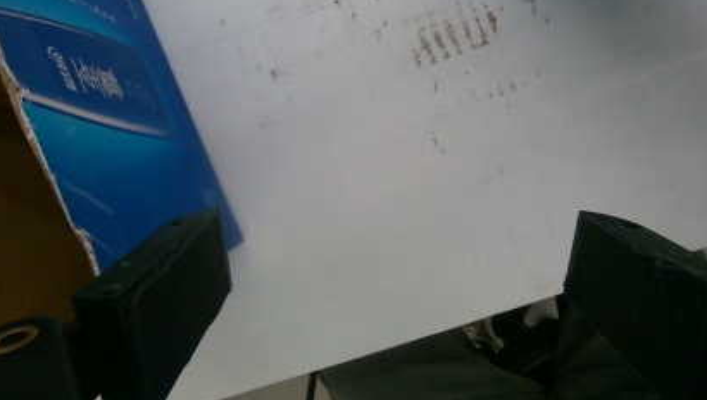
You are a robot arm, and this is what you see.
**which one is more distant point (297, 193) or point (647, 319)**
point (297, 193)

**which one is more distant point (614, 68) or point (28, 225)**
point (614, 68)

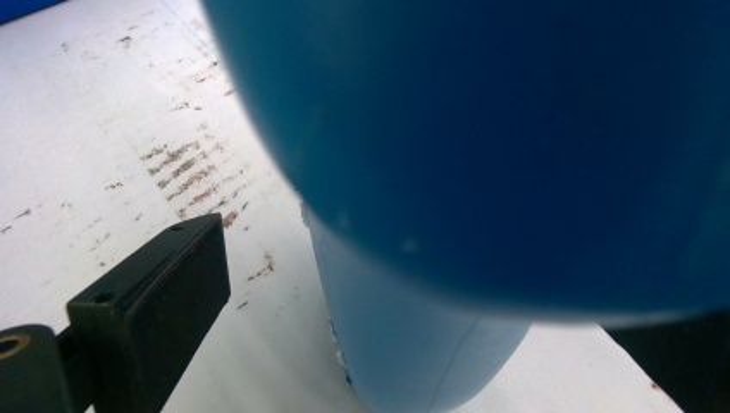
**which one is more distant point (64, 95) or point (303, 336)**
point (64, 95)

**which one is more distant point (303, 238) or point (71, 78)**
point (71, 78)

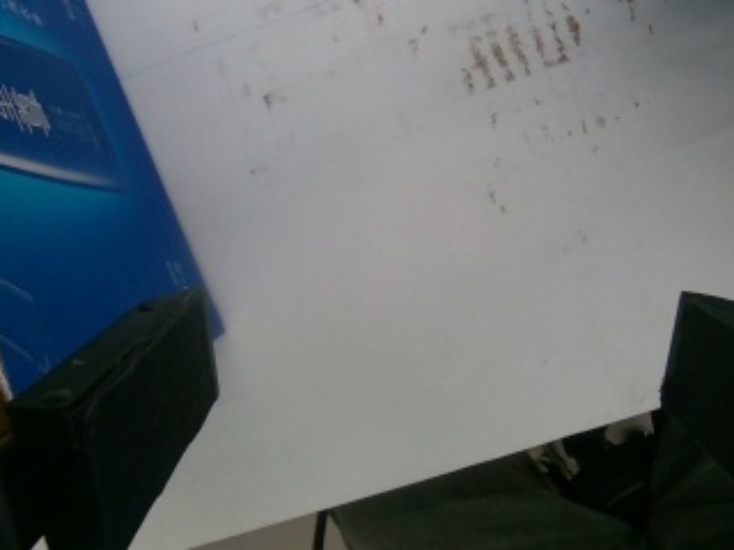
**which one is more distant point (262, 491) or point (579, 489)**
point (579, 489)

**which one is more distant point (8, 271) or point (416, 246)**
point (416, 246)

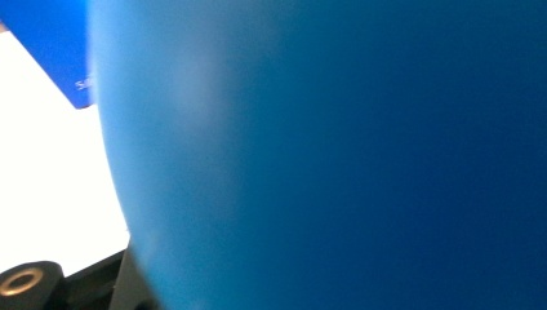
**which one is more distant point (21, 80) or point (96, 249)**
point (21, 80)

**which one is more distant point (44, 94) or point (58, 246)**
point (44, 94)

